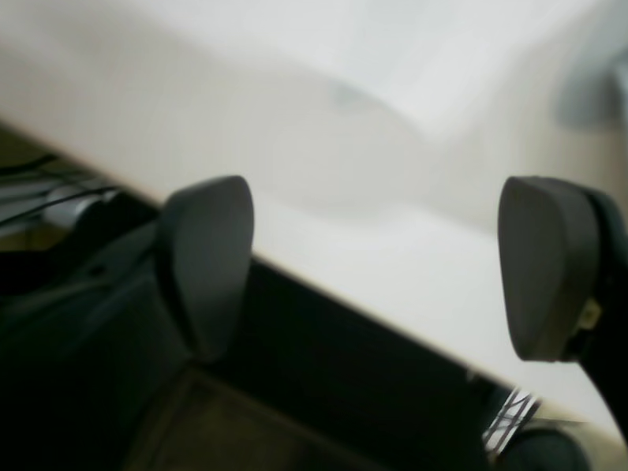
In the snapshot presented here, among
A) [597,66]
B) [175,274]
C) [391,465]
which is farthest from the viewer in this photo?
[391,465]

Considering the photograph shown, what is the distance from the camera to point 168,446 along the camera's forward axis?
1.706 feet

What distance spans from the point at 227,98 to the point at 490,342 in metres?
0.120

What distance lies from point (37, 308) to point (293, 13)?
0.111m

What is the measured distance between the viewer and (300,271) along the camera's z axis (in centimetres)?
15.0

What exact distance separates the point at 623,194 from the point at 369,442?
429 mm

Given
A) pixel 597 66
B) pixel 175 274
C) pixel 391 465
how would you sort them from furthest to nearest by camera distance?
pixel 391 465, pixel 597 66, pixel 175 274

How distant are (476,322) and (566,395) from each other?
0.041m

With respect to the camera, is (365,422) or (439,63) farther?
(365,422)

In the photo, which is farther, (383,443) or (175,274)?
(383,443)

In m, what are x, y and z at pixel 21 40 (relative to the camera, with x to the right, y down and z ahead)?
(-0.095, -0.065, 0.158)

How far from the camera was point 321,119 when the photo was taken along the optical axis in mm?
141

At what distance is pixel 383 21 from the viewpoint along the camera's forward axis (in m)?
0.131

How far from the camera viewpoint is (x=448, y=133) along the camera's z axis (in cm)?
13.1

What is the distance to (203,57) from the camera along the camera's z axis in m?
0.146

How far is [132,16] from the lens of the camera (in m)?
0.149

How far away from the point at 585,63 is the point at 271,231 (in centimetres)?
11.4

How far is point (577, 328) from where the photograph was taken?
0.071m

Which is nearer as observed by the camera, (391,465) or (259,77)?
(259,77)

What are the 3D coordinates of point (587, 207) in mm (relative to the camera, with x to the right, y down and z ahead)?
(48, -5, 68)

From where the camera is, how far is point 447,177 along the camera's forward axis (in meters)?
0.134

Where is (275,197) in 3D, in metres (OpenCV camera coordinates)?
(-0.012, -0.013, 0.149)

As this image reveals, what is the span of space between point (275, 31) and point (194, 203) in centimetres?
8.0
